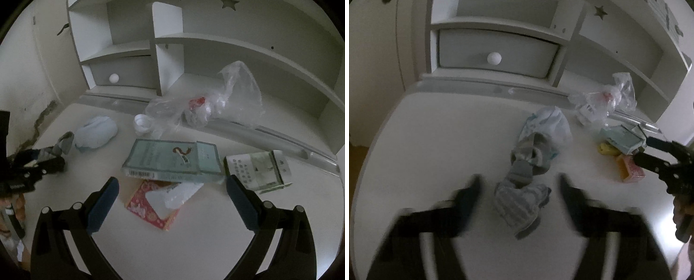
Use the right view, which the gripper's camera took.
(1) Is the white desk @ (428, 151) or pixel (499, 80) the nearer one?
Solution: white desk @ (428, 151)
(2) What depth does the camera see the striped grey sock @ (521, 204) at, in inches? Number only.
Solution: 3.5
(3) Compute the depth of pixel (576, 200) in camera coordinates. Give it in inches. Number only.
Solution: 3.2
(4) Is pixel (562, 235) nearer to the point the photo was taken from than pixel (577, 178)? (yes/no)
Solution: Yes.
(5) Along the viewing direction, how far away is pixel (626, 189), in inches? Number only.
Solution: 6.3
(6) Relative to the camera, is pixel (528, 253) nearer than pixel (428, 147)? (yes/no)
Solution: Yes.
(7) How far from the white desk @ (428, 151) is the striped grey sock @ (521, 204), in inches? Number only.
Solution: 4.3
